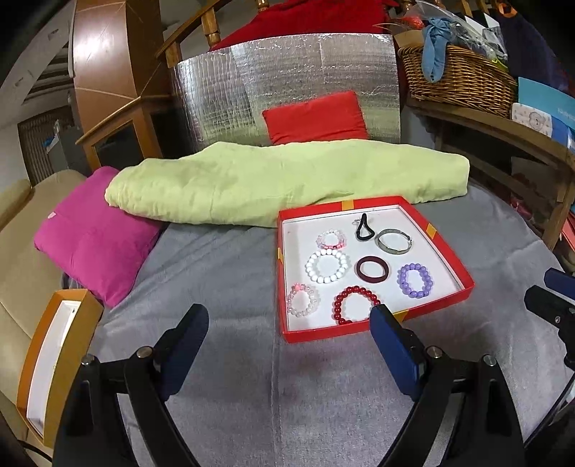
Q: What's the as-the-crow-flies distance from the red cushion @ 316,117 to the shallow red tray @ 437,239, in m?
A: 0.715 meters
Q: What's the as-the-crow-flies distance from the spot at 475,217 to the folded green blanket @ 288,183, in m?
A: 0.443 meters
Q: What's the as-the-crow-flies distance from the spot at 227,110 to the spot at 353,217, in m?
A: 0.788 meters
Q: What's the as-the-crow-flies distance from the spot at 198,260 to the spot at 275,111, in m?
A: 0.734 meters
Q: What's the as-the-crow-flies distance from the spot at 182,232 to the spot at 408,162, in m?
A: 0.562 meters
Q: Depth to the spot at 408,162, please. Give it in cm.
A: 44.2 centimeters
